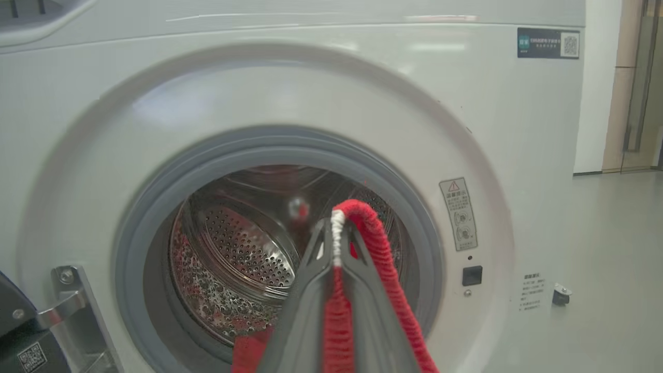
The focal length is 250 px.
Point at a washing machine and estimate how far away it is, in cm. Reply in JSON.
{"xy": [465, 104], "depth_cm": 21.0}
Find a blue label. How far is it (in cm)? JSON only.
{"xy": [548, 42], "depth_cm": 20.4}
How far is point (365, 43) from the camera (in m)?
0.188
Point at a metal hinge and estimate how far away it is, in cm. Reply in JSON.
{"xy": [67, 305], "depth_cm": 21.5}
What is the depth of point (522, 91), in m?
0.211
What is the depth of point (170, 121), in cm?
19.4
